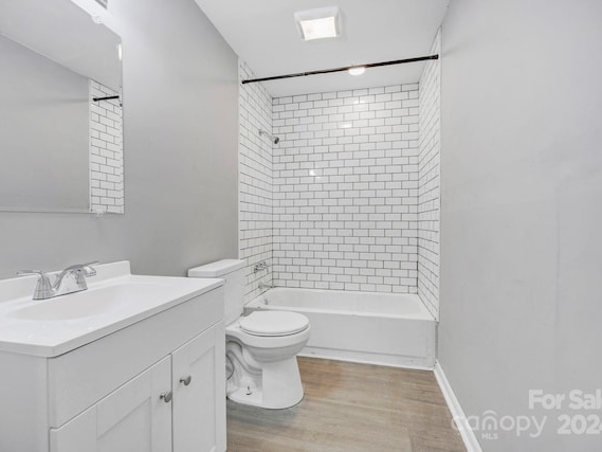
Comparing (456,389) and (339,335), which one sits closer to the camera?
(456,389)

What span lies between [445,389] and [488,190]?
4.75 ft

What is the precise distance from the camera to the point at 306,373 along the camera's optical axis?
233 centimetres

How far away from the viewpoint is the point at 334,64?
2.78 m

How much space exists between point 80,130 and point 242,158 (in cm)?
151

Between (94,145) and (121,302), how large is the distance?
71 cm

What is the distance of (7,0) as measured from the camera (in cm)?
99

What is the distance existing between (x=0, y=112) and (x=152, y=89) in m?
0.77

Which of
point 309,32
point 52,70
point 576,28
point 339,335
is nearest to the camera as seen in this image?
point 576,28

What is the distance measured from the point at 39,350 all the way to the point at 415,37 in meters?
2.92

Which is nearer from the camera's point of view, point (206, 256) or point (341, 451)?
point (341, 451)

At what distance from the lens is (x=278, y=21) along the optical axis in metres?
2.15

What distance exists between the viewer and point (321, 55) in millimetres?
2618

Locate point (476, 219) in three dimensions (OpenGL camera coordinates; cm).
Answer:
(91, 3, -151)

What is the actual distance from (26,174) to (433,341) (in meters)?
2.70

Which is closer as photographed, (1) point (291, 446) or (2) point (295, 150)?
(1) point (291, 446)

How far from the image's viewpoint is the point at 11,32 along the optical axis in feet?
3.27

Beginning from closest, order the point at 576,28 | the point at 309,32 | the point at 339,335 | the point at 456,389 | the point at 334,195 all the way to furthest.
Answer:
the point at 576,28 < the point at 456,389 < the point at 309,32 < the point at 339,335 < the point at 334,195

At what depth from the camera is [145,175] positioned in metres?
1.56

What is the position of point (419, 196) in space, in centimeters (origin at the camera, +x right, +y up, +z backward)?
(124, 31, -305)

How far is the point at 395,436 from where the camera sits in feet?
5.33

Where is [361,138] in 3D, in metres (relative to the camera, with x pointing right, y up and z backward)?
(0.67, 0.98, -3.23)

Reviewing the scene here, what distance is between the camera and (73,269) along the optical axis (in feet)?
3.65
